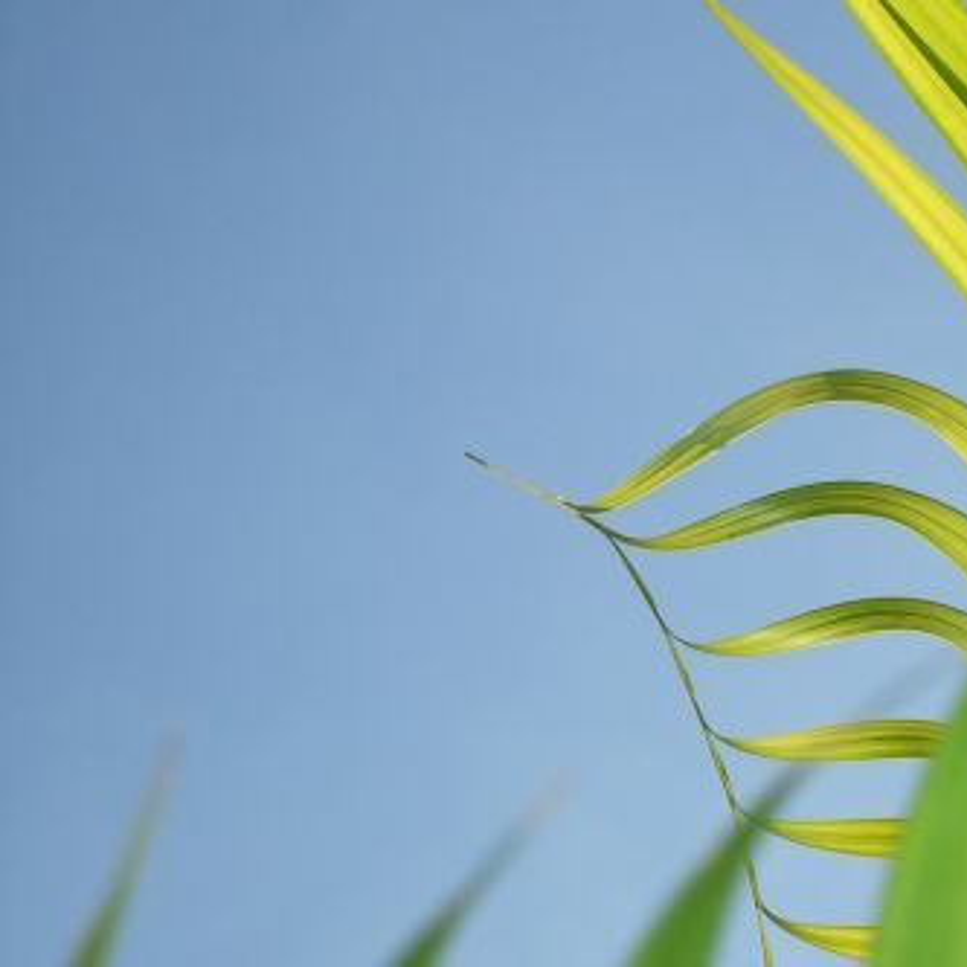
Q1. How far does the foreground leaf blade near x=123, y=878 lie from the point of view of this shot, in centimeters?
A1. About 91.0 centimeters.

